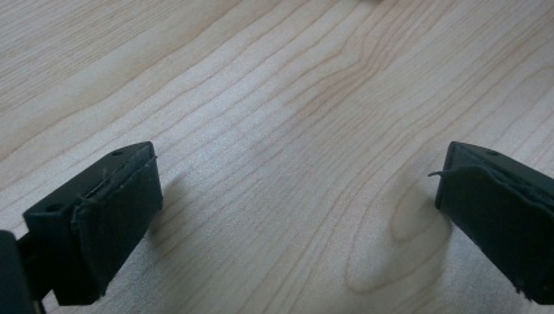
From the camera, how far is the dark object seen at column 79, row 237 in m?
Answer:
Roughly 0.06 m from the viewpoint.
